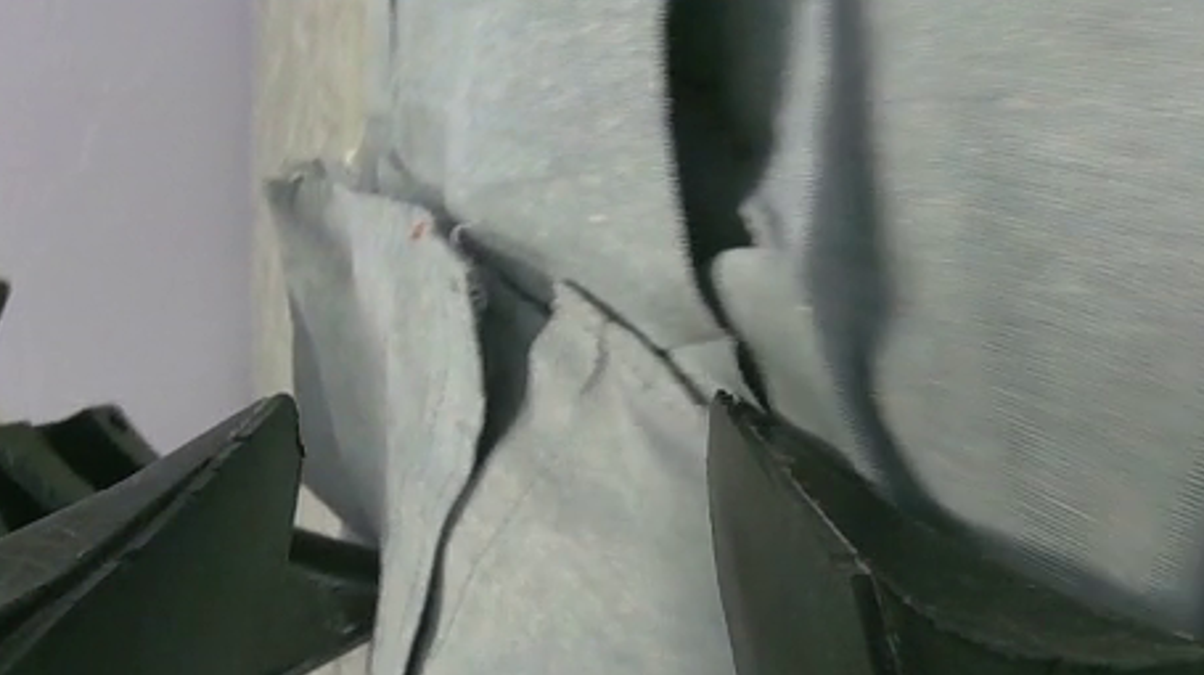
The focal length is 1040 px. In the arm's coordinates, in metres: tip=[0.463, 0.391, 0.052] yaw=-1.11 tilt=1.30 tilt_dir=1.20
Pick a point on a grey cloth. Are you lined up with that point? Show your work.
Grey cloth: at (877, 27)
Where the gripper would land if it went straight down: (661, 409)
Offset right in the image ~ 0.038 m
Offset up in the image ~ 0.052 m
Image right, in the arm's axes = (cos(yaw), sin(yaw)) = (cos(-1.11), sin(-1.11)) = (0.445, -0.896)
Image up, in the arm's axes = (-sin(yaw), cos(yaw)) = (0.896, 0.445)
Move = offset right * image right + offset up * image up = 0.038 * (0.445, -0.896) + 0.052 * (0.896, 0.445) = (0.064, -0.011) m
Goal = tip + move = (0.463, 0.391) + (0.064, -0.011) = (0.527, 0.380) m
Length of the move = sqrt(0.064**2 + (-0.011)**2) = 0.065 m
Lined up (within 0.02 m)? 0.065 >= 0.02, so no
